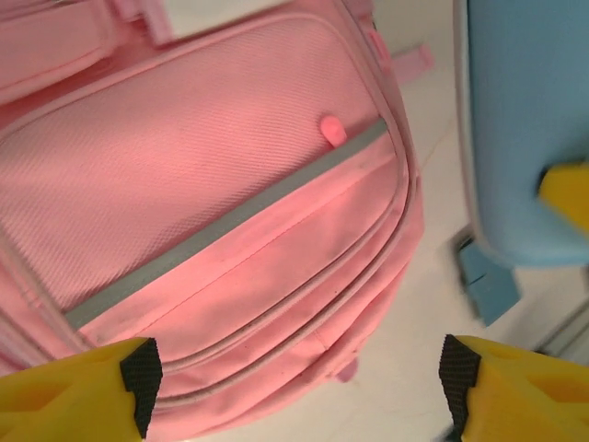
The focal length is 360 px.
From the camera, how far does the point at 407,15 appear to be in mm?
389

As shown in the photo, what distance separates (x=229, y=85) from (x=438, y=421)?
0.419 metres

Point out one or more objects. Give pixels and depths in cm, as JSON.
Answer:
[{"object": "pouch", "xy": [525, 129], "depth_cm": 15.9}]

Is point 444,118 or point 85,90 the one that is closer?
point 85,90

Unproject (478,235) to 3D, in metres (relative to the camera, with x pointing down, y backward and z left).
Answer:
(0.008, -0.183, -0.093)

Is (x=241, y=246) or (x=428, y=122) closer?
(x=241, y=246)

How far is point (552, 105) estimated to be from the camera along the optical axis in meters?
0.158

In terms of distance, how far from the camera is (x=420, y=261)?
15.56 inches

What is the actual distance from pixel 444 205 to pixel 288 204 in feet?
0.885

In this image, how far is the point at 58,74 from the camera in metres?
0.167

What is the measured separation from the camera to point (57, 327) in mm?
161

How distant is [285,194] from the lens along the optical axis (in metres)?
0.210

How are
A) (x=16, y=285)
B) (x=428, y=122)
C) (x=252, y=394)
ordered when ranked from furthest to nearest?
(x=428, y=122), (x=252, y=394), (x=16, y=285)

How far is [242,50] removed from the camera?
0.670ft

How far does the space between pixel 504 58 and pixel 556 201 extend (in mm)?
66

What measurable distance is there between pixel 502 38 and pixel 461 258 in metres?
0.296

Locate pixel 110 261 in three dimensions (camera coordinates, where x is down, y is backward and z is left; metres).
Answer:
(0.019, -0.172, 0.088)

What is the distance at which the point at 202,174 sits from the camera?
0.193 m
